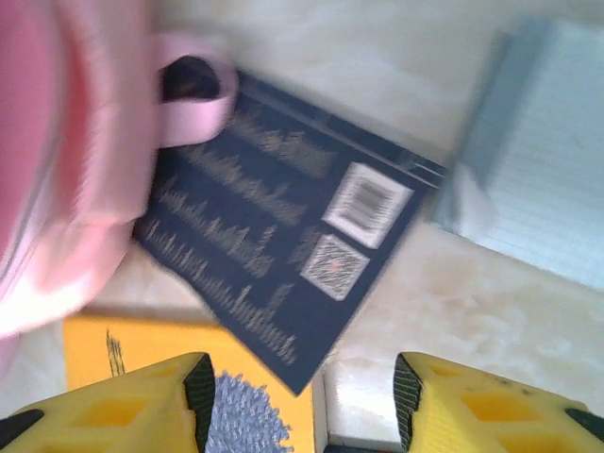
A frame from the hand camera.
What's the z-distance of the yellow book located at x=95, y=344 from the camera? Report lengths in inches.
Estimated at 10.6 inches.
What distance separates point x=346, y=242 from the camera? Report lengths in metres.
It's roughly 0.186 metres from the lens.
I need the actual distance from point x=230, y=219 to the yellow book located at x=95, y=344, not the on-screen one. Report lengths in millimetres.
Just about 150 millimetres.
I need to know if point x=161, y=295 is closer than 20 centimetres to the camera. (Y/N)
N
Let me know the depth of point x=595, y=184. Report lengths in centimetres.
The depth is 14.3 centimetres.
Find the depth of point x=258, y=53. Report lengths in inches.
Roughly 8.5 inches from the viewpoint.
